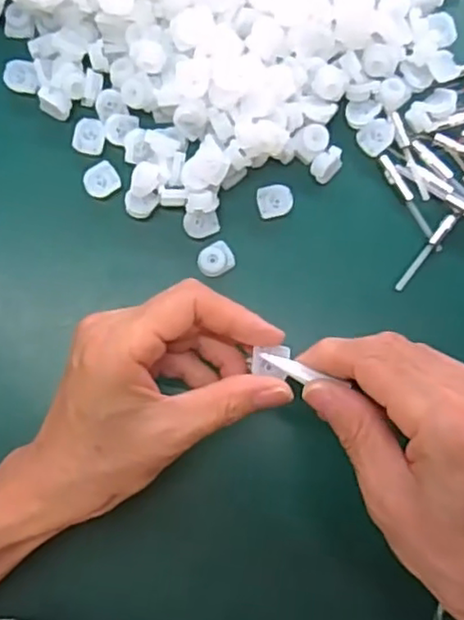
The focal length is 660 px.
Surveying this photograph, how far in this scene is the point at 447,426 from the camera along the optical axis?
233mm

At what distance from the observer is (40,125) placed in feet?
1.21

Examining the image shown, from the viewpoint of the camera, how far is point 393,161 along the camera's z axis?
368 mm

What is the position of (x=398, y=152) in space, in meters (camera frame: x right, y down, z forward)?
(0.091, -0.086, 0.368)

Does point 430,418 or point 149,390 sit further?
point 149,390

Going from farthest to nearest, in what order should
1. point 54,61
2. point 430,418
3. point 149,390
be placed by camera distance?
point 54,61 > point 149,390 > point 430,418

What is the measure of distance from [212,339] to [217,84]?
134mm

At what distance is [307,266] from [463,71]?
0.452 feet

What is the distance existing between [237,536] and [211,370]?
0.10 metres

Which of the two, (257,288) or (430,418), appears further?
(257,288)

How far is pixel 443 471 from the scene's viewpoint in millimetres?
235

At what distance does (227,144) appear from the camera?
0.35 meters

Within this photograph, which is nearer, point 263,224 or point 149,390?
point 149,390

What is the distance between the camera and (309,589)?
332 mm

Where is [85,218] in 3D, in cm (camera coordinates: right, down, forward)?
(-8.2, -5.0, 36.5)

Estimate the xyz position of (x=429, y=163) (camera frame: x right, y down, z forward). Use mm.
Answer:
(108, -79, 367)

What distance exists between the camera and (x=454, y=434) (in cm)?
23.3

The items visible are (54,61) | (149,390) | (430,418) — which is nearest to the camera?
(430,418)

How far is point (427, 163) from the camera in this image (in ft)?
1.21

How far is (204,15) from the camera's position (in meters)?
0.35

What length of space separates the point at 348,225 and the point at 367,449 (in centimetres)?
14.5

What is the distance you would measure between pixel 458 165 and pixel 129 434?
23.1 centimetres

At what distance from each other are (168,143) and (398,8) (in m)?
0.14
